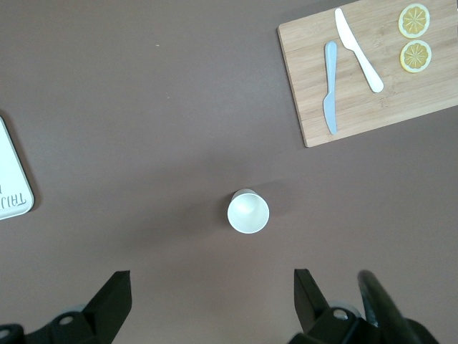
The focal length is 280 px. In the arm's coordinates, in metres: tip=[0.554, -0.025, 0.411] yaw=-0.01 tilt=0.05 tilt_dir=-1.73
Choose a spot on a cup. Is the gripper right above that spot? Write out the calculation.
Cup: pixel (247, 211)
Going straight down, the gripper lands at: (225, 168)
Offset right in the picture ~ 0.045 m
Offset up in the picture ~ -0.087 m
Picture right, in the arm's axes = (cos(yaw), sin(yaw)) = (cos(-0.01), sin(-0.01)) = (1.000, -0.010)
Picture up, in the arm's axes = (-sin(yaw), cos(yaw)) = (0.010, 1.000)
Move = offset right * picture right + offset up * picture up = 0.045 * (1.000, -0.010) + (-0.087) * (0.010, 1.000) = (0.044, -0.087) m
Target = tip + move = (0.554, -0.025) + (0.044, -0.087) = (0.598, -0.112) m
Distance to move = sqrt(0.044**2 + (-0.087)**2) = 0.097 m
Lined up (within 0.02 m)? 0.097 >= 0.02, so no
